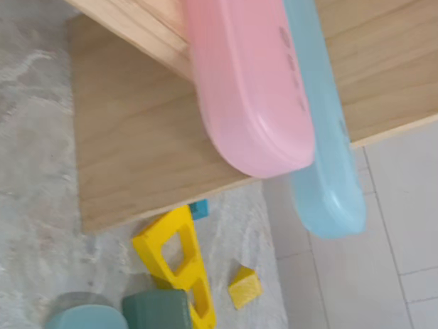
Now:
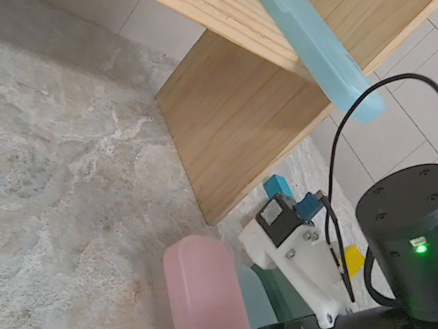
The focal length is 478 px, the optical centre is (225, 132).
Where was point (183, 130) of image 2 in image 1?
[89, 90]
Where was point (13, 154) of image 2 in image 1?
out of view
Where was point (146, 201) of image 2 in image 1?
out of view
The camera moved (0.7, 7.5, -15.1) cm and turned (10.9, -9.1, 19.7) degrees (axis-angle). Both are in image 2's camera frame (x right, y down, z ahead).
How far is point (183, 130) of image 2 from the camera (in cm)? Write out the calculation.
Match in image 1: (89, 90)
Lens distortion: small
With the camera's turn undone = (89, 90) rotated by (-10.9, 9.1, -19.7) degrees = (175, 214)
Shift in y = 214 − 130 = 84 px
Pixels from centre = 214 − 132 = 82 px
Depth = (focal length × move down − pixels from centre × move ahead) ÷ shift = (478 × 7.5 − 82 × (-15.1)) ÷ 84 = (3585 − (-1238.2)) ÷ 84 = 4823.2 ÷ 84 = 57.4 cm
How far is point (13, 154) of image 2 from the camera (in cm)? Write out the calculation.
Match in image 1: out of view, so can't triangulate
Depth ≈ 39.5 cm
